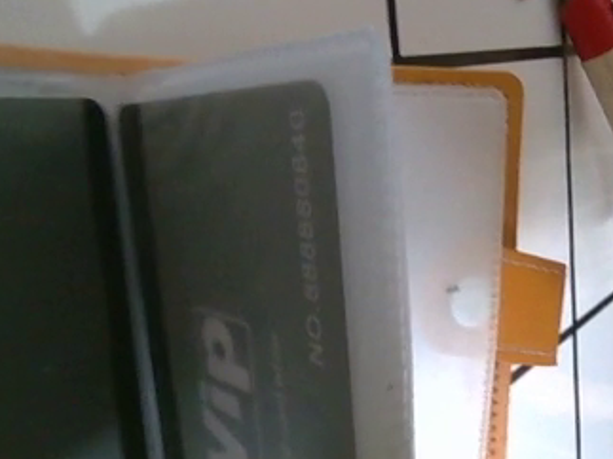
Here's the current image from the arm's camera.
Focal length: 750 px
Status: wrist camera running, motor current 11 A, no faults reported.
1. Looking at this photo, is the spot at pixel x=547, y=181 or the spot at pixel x=80, y=54 farther from where the picture was taken?
The spot at pixel x=547, y=181, I'd say.
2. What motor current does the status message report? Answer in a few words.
11 A
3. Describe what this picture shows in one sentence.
An open yellow-orange card holder with clear plastic sleeves holding dark cards, one marked VIP, lies on a white tiled surface with dark lines.
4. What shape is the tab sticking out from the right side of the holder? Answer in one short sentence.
The tab is roughly rectangular.
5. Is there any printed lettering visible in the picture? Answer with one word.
Yes
6. For this image, is the camera closer to the spot at pixel x=511, y=444 or not, when compared with the credit cards seen at x=230, y=357?
no
7. How far is the spot at pixel x=92, y=425 from me, looking through this camera?
Roughly 0.115 m.
8. What's the range from the camera to the spot at pixel x=534, y=277?
0.141 m.
